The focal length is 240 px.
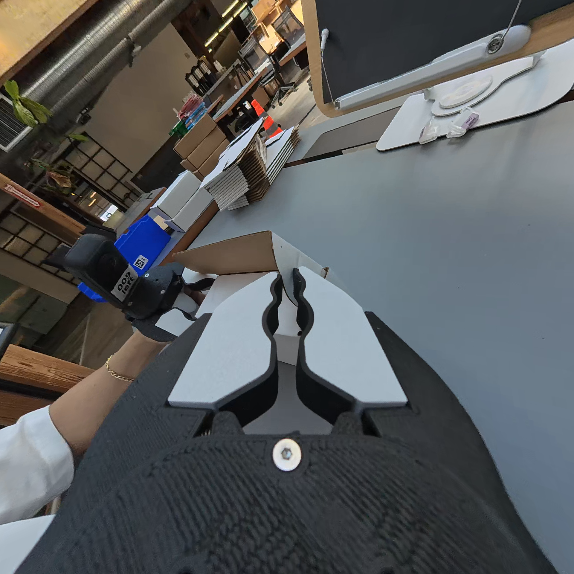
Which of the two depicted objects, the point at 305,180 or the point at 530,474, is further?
the point at 305,180

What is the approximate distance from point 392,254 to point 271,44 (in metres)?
5.867

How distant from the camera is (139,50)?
4.918m

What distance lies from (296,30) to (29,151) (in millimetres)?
4956

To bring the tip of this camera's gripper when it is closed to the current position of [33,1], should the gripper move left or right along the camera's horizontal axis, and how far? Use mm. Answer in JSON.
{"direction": "left", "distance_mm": 3538}

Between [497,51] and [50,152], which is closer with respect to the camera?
[497,51]

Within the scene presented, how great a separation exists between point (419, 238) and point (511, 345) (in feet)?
0.448

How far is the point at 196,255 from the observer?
231mm

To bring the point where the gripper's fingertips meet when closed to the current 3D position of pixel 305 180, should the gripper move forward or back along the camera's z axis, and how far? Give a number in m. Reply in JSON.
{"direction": "forward", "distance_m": 0.384}

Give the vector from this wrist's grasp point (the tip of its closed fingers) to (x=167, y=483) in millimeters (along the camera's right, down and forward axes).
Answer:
(-23, 45, -99)

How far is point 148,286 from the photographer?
0.297 metres

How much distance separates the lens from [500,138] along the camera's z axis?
0.909 feet

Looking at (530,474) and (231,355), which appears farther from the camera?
(530,474)

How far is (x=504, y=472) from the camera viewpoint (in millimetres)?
141

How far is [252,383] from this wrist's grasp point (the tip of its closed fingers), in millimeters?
85

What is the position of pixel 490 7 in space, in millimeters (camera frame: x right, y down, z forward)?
(173, -237, 204)

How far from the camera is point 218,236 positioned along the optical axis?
657 millimetres

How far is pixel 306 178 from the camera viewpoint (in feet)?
1.733

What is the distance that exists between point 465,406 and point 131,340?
38.4 cm

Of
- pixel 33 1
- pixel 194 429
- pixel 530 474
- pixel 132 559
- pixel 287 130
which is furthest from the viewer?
pixel 33 1

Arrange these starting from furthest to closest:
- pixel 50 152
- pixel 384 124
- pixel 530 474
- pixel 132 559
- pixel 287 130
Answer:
pixel 50 152 > pixel 287 130 > pixel 384 124 > pixel 530 474 > pixel 132 559

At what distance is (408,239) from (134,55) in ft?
23.966

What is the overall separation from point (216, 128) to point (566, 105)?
0.814 metres

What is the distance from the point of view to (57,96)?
4.106 m

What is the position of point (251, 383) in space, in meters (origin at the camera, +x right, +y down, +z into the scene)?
(-0.010, 0.027, 0.068)

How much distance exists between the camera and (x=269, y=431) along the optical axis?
24.4 centimetres

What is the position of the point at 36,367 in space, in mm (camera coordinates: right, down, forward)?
(-865, 277, 832)
